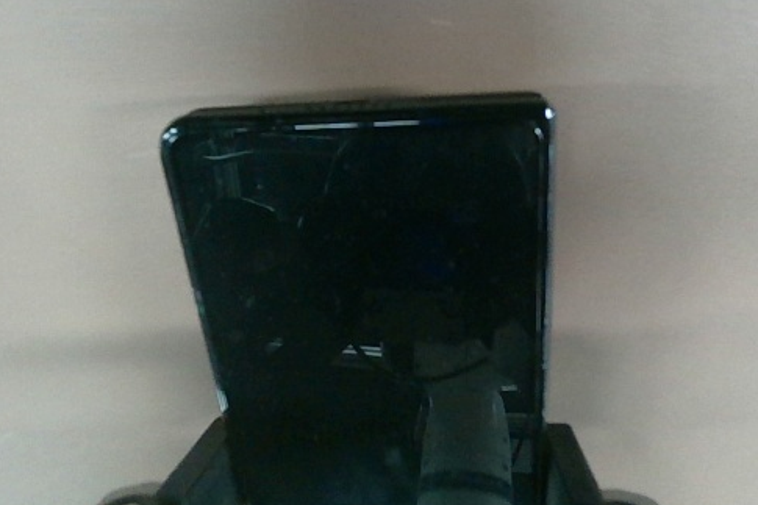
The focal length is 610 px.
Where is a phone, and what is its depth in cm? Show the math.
Position in the image: (366, 236)
Edge pixels: (208, 345), (544, 345)
Size in the image = 544 - 208 = 336 px
Actual size ≈ 6.9 cm
Depth = focal length × actual size / size in the image = 610 × 6.9 / 336 = 12.5 cm
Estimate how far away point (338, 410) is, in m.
0.129
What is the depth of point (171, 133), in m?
0.110
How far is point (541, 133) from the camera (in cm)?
10.7
